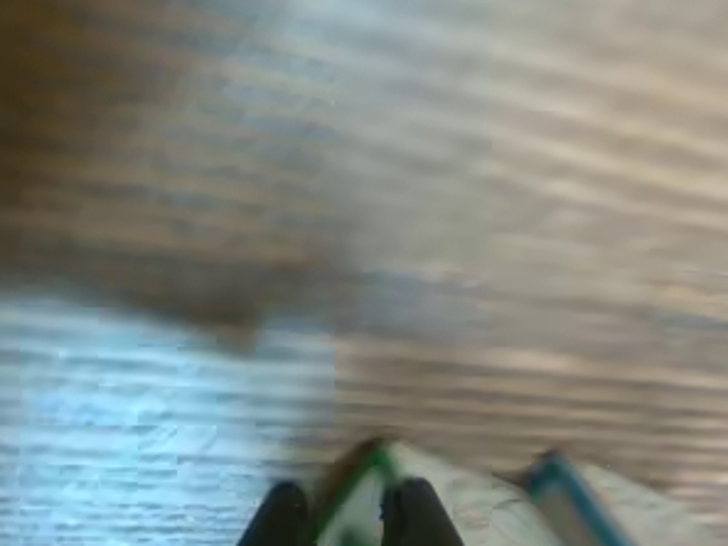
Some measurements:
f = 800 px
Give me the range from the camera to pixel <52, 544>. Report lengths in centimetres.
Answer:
About 11.5 centimeters.
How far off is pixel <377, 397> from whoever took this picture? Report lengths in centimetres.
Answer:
About 12.0 centimeters.
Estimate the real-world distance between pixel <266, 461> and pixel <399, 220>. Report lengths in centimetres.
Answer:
About 4.2 centimeters.
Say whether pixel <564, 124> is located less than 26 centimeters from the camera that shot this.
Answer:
Yes.
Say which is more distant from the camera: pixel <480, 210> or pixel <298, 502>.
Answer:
Pixel <480, 210>.
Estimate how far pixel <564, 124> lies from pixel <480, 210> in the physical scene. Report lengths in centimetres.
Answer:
About 1.6 centimeters.
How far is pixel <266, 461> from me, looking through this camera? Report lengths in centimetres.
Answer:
About 11.9 centimeters.
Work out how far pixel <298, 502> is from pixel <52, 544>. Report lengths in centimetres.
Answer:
About 5.0 centimeters.
